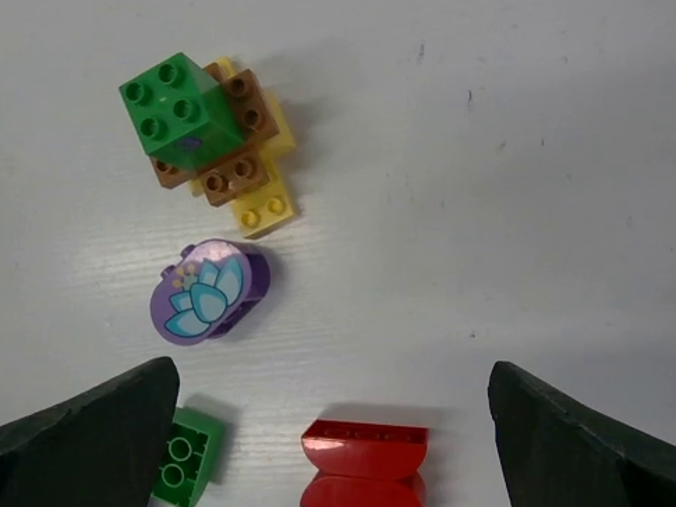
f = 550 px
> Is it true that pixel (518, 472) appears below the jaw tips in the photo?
yes
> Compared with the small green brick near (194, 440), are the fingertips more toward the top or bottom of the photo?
top
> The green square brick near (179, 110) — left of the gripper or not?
yes
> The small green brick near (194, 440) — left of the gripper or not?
yes
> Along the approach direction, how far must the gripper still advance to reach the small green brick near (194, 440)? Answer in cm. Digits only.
5.4
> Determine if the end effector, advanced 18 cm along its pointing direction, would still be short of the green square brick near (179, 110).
no
